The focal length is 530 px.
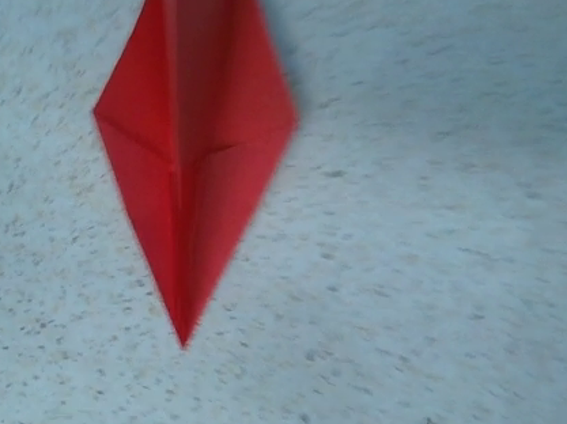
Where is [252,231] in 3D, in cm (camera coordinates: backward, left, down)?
(-28.5, 1.7, 1.1)

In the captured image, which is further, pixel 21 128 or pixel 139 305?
pixel 21 128

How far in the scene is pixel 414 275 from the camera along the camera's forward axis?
0.278 m

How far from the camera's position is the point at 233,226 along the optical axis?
28.2 cm

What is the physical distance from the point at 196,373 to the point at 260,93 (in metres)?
0.152

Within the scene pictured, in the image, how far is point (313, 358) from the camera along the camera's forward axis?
0.891 ft

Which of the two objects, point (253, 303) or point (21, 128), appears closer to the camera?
point (253, 303)

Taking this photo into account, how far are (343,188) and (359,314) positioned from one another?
0.221 feet

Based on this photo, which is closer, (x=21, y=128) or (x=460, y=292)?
(x=460, y=292)

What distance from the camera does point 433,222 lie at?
283 millimetres

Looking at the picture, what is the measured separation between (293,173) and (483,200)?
0.100m

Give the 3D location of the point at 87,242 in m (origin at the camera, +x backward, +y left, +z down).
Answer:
(-0.287, 0.108, 0.017)

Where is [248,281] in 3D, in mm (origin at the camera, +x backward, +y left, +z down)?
(-280, 19, 37)

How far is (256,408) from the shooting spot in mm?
268

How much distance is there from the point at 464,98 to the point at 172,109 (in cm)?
15.5

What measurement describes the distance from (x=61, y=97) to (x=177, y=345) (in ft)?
0.512

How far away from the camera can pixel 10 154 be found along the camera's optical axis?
0.977 feet

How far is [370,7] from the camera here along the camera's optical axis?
0.307m

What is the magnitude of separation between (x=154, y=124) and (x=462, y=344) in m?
0.198

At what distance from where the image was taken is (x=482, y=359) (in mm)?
269

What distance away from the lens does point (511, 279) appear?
276 mm
